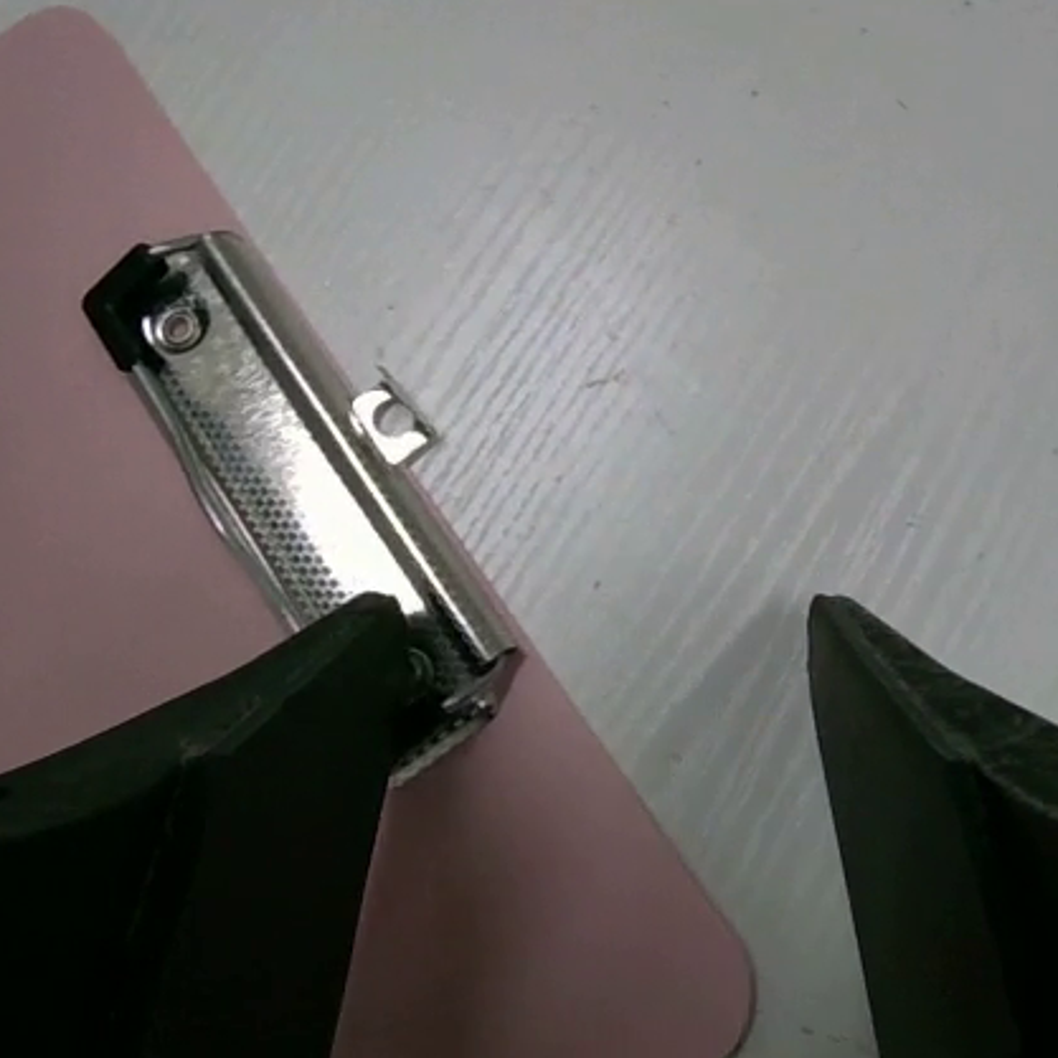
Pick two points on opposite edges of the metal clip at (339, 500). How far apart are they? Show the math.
Physical span: about 9.4 cm
Edge pixels: (155, 247), (494, 712)
Span in the image = sqrt((494 - 155)^2 + (712 - 247)^2) = 575 px
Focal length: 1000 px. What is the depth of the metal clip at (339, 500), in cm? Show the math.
Distance from the camera = focal length * physical span / span in the image = 1000 * 9.4 / 575 = 16.3 cm
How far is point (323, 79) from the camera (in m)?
0.175
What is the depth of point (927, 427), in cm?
15.4
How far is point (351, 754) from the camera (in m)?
0.122
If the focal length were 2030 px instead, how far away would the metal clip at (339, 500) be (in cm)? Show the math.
Distance from the camera = focal length * physical span / span in the image = 2030 * 9.4 / 575 = 33.2 cm
